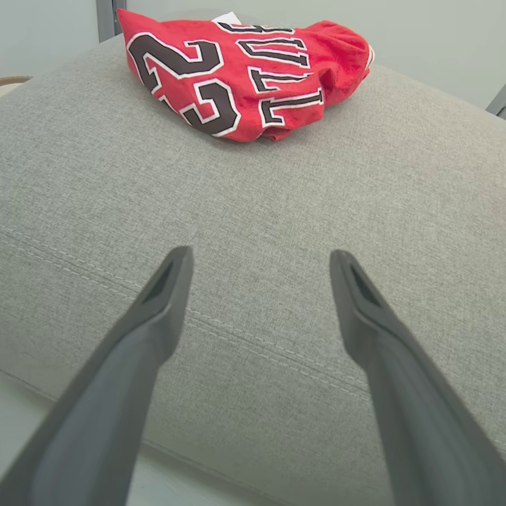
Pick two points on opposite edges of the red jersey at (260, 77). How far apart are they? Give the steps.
Real size ≈ 19.8 cm
Edge pixels: (133, 74), (362, 81)
Apparent size = √((362 − 133)² + (81 − 74)²) = 229 px
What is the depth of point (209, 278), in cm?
21.6
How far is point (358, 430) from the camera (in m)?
0.213
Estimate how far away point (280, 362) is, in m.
0.212
